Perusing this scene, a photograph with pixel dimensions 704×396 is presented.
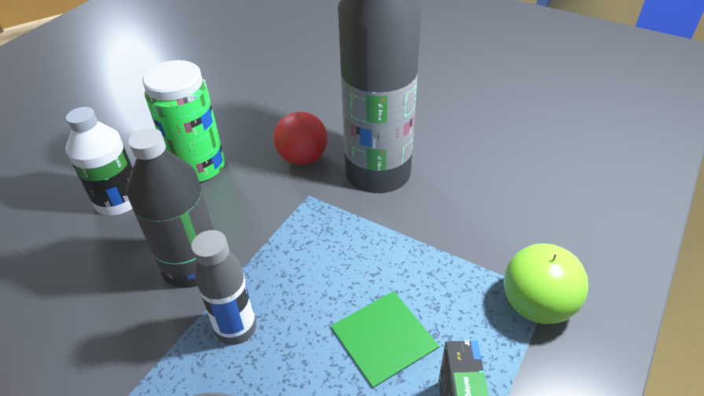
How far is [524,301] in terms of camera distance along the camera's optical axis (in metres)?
0.541

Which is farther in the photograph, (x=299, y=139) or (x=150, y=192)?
(x=299, y=139)

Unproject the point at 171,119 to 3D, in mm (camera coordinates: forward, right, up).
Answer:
(660, -213, 93)

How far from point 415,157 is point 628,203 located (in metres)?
0.274

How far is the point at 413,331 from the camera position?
1.867 feet

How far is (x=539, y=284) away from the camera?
0.530 metres

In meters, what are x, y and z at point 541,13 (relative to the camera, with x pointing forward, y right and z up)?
(1.045, 0.356, 0.345)

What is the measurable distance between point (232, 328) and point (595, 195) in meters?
0.473

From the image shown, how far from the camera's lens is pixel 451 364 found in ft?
1.521

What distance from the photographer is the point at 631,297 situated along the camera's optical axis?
0.596 meters

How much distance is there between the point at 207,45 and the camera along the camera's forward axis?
39.17 inches

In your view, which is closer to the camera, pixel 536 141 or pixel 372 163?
pixel 372 163

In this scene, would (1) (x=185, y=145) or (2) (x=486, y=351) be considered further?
(1) (x=185, y=145)

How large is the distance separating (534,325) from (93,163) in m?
0.520

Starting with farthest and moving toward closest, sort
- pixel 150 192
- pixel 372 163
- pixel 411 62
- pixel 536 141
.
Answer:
pixel 536 141, pixel 372 163, pixel 411 62, pixel 150 192

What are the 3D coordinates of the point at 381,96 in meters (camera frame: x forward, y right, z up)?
(0.612, 0.032, 0.112)

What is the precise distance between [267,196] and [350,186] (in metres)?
0.108

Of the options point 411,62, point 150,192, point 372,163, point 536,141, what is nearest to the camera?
point 150,192

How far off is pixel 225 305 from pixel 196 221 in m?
0.099

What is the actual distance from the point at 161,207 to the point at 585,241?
47.3 centimetres

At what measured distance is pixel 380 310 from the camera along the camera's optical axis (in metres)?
0.587

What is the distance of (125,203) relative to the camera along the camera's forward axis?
2.291 feet

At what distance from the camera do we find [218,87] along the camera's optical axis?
0.899 metres
